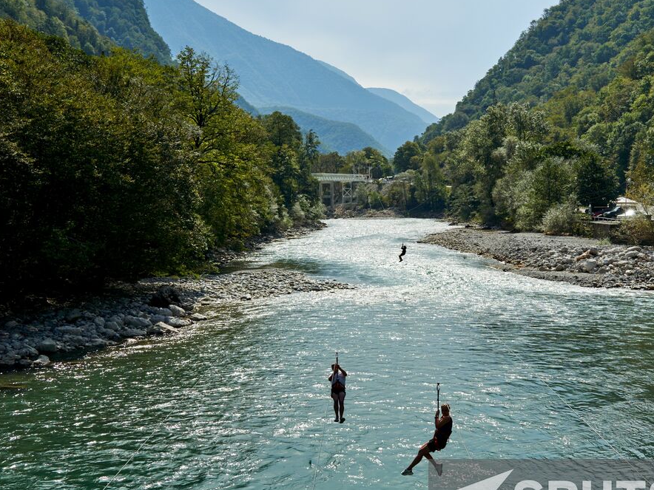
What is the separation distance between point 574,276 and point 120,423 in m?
41.0

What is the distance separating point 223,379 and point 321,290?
2123cm

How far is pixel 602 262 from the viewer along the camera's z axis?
169 ft

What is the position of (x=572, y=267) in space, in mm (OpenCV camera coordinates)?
(22611, 2094, 52720)

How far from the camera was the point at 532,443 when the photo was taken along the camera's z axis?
16.6 m

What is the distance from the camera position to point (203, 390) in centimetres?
2227

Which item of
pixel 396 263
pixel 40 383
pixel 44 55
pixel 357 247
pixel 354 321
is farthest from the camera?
pixel 357 247

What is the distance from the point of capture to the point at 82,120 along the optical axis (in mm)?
32630

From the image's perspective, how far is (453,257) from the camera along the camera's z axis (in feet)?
220

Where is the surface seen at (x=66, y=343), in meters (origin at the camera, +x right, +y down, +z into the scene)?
(-11.57, 4.46, 27.93)

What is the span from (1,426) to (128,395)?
3926 millimetres

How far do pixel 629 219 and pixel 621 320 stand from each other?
32.5 m

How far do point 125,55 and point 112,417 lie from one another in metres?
45.7

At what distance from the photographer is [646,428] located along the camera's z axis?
17.6 metres

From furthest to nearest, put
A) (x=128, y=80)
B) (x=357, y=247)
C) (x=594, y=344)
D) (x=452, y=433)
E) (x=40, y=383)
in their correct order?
(x=357, y=247) > (x=128, y=80) > (x=594, y=344) > (x=40, y=383) > (x=452, y=433)

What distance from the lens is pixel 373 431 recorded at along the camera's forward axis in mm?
17748

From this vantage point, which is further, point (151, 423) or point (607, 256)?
point (607, 256)

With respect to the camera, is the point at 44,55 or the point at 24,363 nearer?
the point at 24,363

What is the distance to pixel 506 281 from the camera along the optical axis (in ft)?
158

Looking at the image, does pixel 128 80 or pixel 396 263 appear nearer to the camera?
pixel 128 80

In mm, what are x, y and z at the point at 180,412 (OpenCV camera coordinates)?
(-4748, 5538, 19942)

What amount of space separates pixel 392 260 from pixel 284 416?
4487 cm

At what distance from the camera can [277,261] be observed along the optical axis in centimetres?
6177
